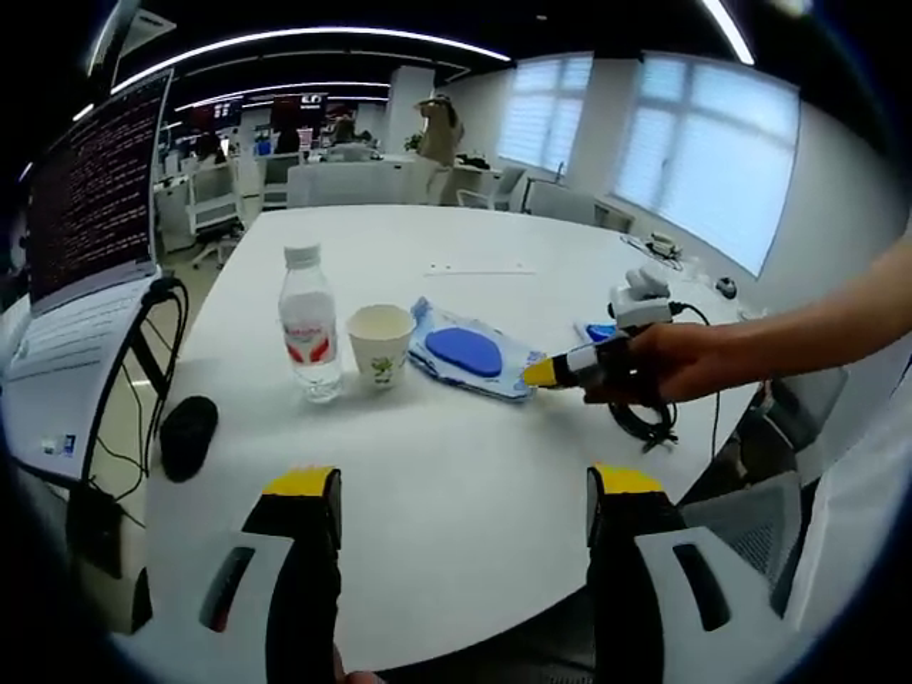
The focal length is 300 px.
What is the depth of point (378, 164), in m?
1.020
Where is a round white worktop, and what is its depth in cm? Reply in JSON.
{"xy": [456, 456], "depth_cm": 28.6}
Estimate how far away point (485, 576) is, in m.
0.191
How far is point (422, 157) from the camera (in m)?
2.715
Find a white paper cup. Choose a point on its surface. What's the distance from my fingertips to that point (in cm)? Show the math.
Where the fingertips would meet: at (458, 456), depth: about 12.4 cm
White paper cup: at (381, 345), depth: about 28.8 cm
Ahead = object depth - fingertip depth = 28.8 - 12.4 = 16.4 cm
Right of the fingertips: about -7.9 cm
Down from the fingertips: about -4.5 cm
Total distance = sqrt(ahead^2 + right^2 + down^2) = sqrt(16.4^2 + (-7.9)^2 + (-4.5)^2) = 18.8 cm
